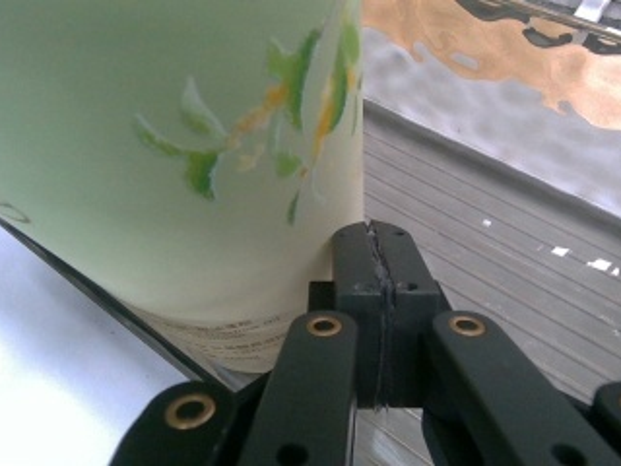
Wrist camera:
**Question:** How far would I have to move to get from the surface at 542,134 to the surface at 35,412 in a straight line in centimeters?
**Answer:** 22.8 centimeters

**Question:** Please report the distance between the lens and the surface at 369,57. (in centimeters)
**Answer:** 19.8 centimeters

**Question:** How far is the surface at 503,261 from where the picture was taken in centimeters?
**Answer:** 17.2 centimeters

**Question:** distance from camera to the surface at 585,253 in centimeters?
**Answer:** 17.0 centimeters

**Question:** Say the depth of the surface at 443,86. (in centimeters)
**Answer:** 18.4 centimeters

